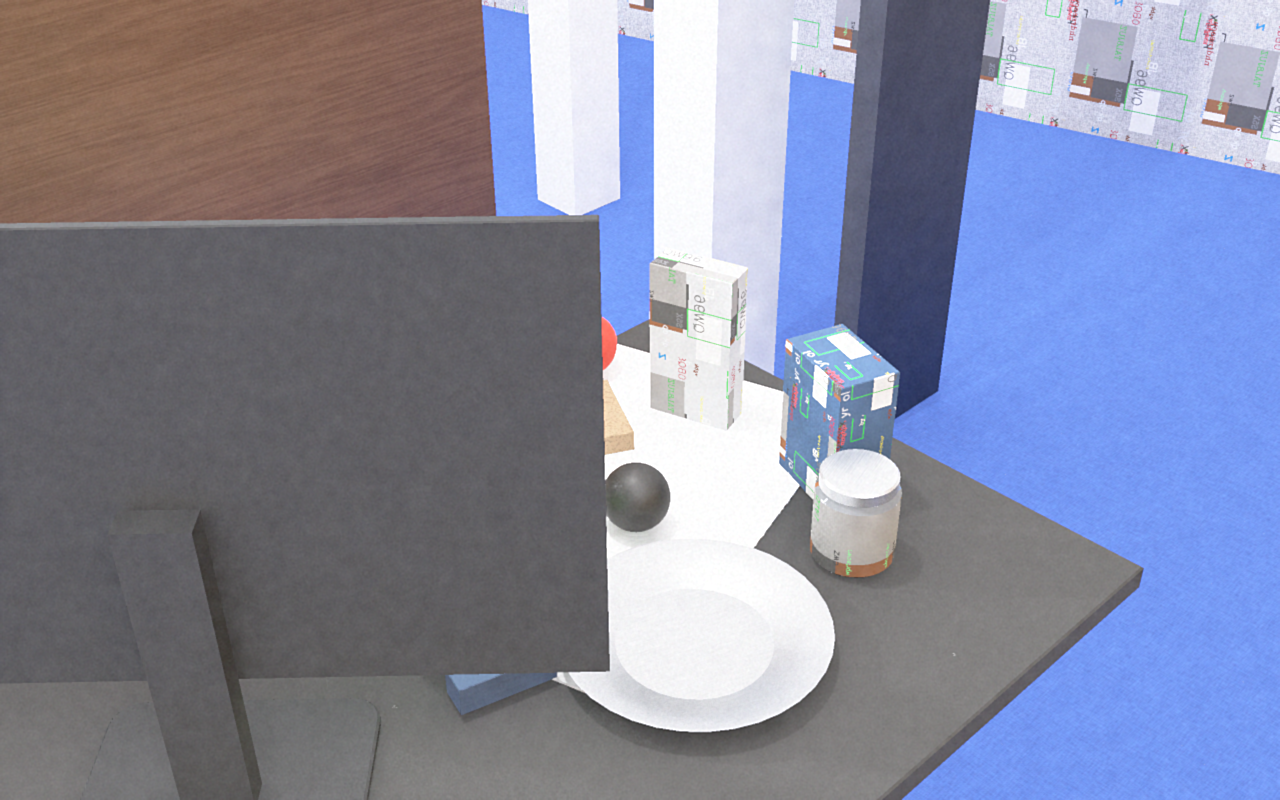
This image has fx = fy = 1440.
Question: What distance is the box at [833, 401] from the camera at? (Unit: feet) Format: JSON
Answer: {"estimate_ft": 4.4}

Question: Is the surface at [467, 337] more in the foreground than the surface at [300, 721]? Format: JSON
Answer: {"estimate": true}

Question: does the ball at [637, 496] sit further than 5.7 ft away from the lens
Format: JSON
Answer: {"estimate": false}

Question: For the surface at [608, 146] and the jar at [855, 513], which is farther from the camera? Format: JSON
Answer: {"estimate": "surface at [608, 146]"}

